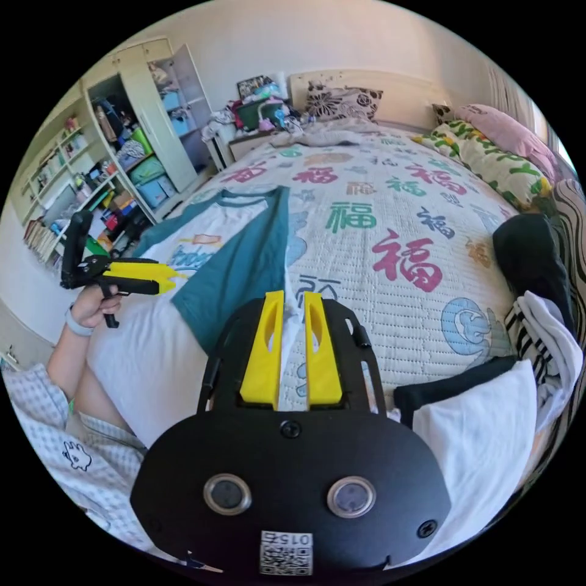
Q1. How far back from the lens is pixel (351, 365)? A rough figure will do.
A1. ~7 cm

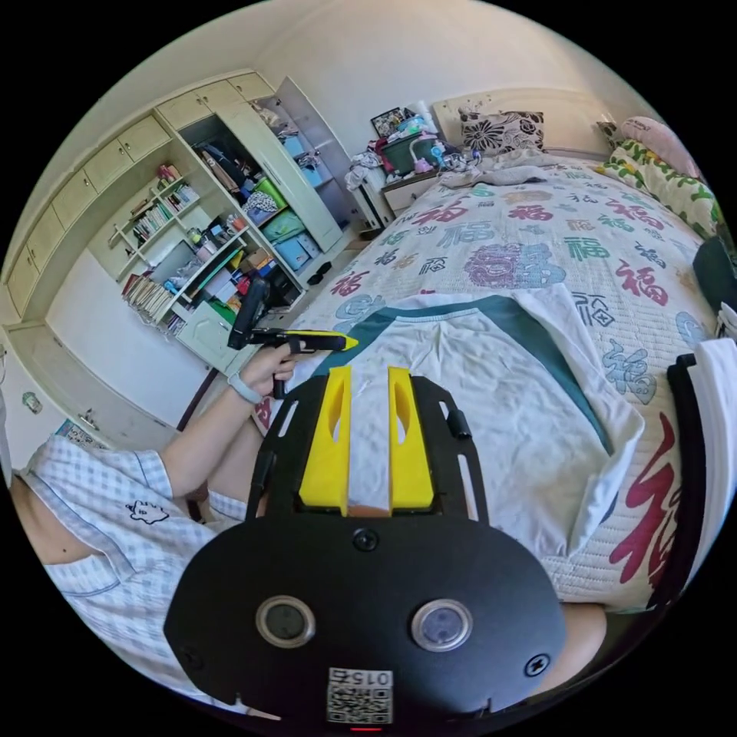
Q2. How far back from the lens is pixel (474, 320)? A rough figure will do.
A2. ~27 cm

